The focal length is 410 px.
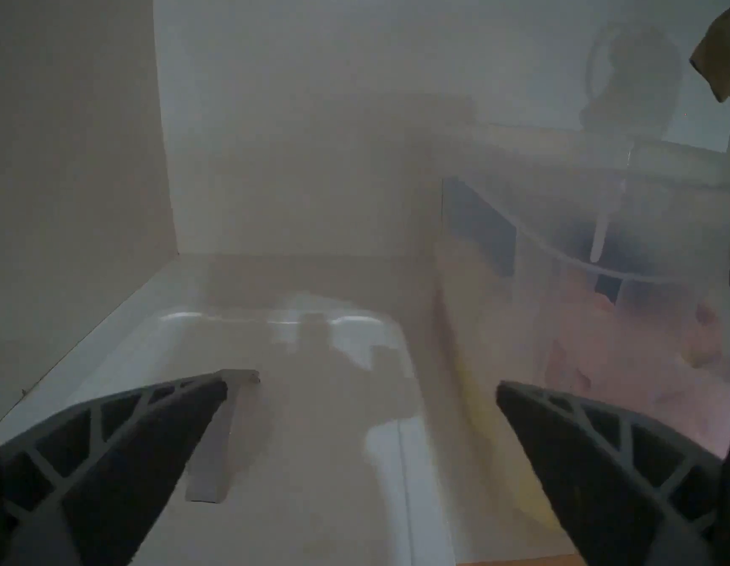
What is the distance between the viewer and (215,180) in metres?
0.633

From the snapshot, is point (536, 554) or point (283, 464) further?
point (283, 464)

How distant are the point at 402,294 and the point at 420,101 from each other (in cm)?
29.3

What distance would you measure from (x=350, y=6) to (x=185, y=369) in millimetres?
522

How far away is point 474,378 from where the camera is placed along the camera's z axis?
0.343m

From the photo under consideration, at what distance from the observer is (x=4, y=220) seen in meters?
0.307

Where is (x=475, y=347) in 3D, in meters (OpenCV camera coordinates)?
(0.096, 0.056, 0.356)

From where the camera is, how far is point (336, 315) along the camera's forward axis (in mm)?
483

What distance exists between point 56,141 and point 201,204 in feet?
0.942

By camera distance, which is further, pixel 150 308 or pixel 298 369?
pixel 150 308

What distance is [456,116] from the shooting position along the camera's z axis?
608mm

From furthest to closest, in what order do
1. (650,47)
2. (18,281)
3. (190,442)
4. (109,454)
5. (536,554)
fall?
(650,47)
(18,281)
(536,554)
(190,442)
(109,454)

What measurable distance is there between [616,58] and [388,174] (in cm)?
40.5

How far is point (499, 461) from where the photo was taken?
0.920ft

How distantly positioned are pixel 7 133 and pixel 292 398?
13.28 inches

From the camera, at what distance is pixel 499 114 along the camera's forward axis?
1.998 ft

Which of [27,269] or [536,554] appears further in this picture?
[27,269]

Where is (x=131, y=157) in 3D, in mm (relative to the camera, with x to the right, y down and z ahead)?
(-311, -166, 514)

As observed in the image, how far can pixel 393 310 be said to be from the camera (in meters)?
0.511

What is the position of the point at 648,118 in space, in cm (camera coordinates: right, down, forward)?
(47.1, -26.8, 61.7)

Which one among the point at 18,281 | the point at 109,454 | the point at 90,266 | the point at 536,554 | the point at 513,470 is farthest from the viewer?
the point at 90,266

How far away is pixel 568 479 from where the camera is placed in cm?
7.9

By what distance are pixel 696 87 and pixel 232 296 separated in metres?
0.816
